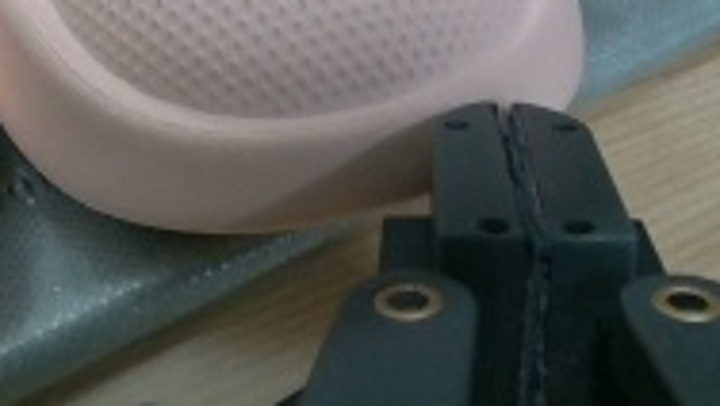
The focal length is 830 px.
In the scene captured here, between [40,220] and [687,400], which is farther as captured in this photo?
[40,220]

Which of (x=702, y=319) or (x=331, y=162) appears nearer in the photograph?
(x=702, y=319)

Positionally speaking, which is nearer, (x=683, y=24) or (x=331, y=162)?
(x=331, y=162)

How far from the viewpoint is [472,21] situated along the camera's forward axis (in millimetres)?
112

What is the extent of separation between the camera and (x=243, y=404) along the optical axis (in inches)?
4.60

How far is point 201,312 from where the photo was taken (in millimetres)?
122

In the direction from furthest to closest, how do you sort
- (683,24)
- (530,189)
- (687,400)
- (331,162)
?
(683,24) > (331,162) > (530,189) > (687,400)

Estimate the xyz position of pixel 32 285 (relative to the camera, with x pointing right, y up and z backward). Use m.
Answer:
(-0.042, -0.011, -0.114)

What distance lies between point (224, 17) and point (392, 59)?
22mm

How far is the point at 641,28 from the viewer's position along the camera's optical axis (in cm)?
15.0

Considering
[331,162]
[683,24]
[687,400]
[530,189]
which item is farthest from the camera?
[683,24]

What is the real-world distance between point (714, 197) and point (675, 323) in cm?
7.9

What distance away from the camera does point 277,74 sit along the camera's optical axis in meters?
0.104

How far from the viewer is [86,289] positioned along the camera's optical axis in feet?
0.378

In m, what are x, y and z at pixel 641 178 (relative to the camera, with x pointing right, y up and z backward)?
(0.049, 0.004, -0.140)

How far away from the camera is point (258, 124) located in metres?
0.104

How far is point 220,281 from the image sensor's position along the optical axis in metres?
0.120

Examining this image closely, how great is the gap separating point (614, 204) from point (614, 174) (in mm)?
61

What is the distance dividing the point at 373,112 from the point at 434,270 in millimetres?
32

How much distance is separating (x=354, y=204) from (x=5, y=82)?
4.6 centimetres

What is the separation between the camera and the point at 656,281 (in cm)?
7.5

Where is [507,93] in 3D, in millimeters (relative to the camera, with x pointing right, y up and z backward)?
(18, 14, -101)

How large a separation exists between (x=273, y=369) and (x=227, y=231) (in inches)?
0.86
